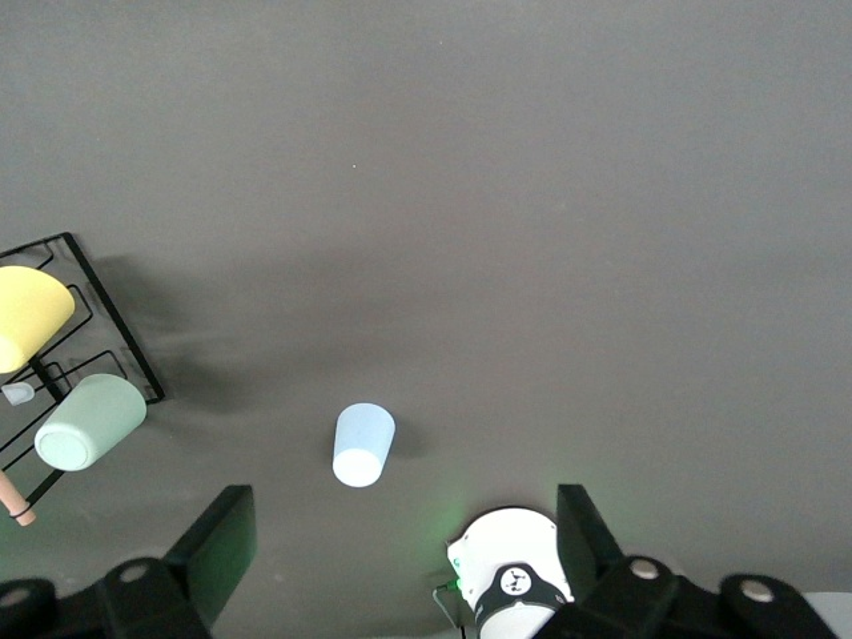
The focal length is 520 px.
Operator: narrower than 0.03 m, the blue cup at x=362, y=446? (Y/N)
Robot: N
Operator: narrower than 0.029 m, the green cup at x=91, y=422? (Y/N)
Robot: N
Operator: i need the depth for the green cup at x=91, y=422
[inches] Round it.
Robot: I'd estimate 20 in.
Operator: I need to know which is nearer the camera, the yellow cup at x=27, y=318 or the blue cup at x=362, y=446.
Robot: The yellow cup sits closer.
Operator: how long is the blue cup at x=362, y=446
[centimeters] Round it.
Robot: I'd say 11 cm.
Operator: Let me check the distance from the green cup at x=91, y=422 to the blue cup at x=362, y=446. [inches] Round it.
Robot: Looks like 11 in.
